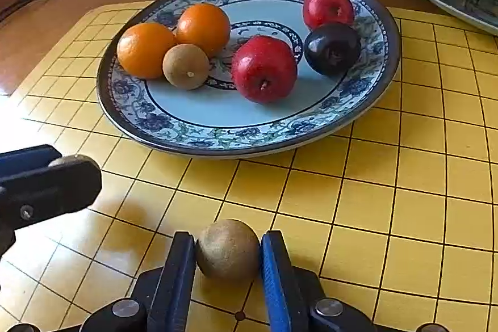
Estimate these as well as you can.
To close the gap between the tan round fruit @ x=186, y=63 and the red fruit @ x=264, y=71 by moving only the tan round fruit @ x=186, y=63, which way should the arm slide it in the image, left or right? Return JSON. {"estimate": "right"}
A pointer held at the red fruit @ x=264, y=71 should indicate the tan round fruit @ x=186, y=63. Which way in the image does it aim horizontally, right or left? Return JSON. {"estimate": "left"}
